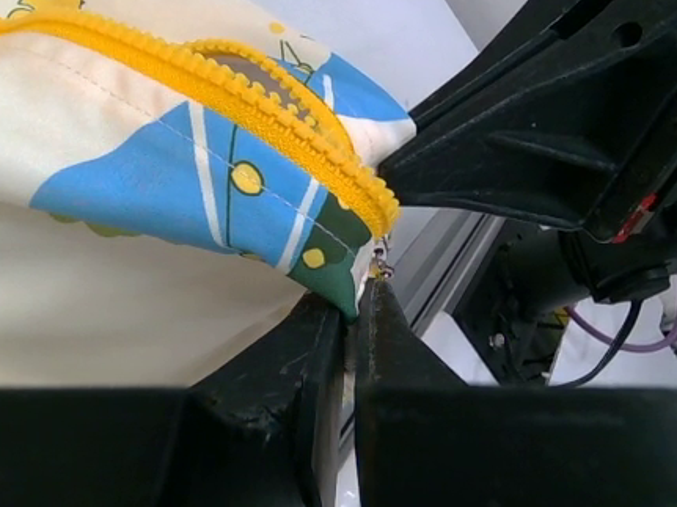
The distance from the camera to the yellow zipper @ (159, 69) is 10.7 centimeters.
In camera coordinates, pixel (211, 80) has a depth of 10.7 centimeters.
The camera sees pixel (190, 236) at a depth of 11.0 centimeters.
The direct distance between pixel (548, 36) and the yellow zipper @ (159, 69) works out to 11.4 centimeters.
From the lens, pixel (226, 149) is about 10.8 centimeters away.
Relative to the camera, pixel (299, 364) sits at a depth of 9.2 centimeters.
